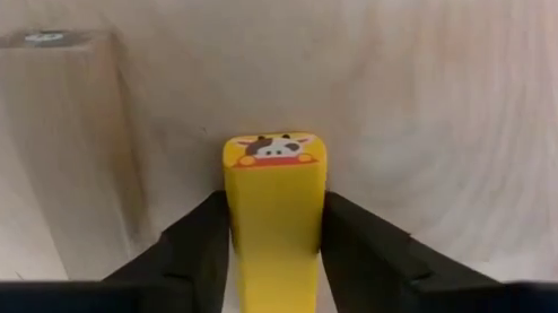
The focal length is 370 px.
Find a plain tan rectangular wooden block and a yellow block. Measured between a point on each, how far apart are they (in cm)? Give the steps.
Plain tan rectangular wooden block: at (54, 72), depth ≈ 8.7 cm
Yellow block: at (276, 163), depth ≈ 8.3 cm
Difference across the image ≈ 5.7 cm
Depth difference = 8.7 − 8.3 = 0.4 cm
Distance = √(difference across the image² + depth difference²) = √(5.7² + 0.4²) = 5.7 cm
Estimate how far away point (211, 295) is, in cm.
7.2
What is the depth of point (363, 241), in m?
0.07
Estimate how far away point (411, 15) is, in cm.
8.0
